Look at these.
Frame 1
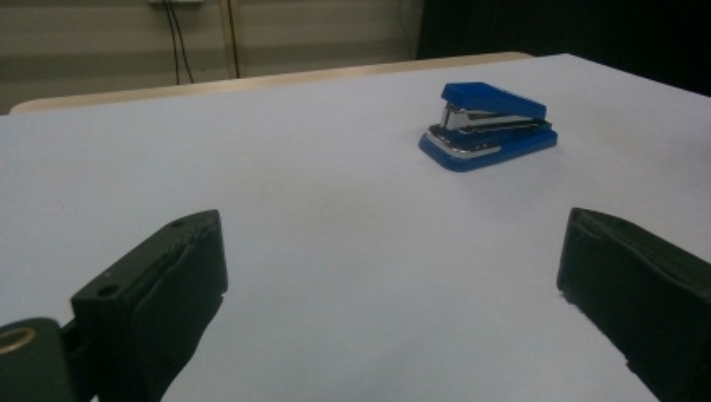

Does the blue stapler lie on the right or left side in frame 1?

right

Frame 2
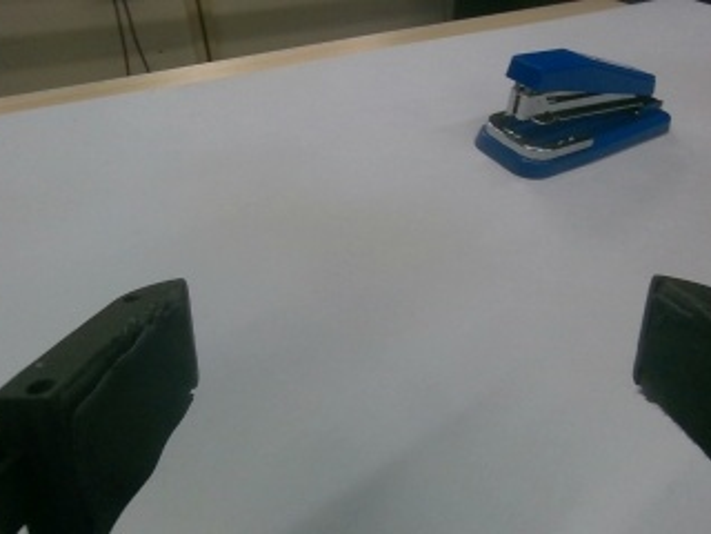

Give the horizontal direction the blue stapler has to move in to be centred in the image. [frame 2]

left

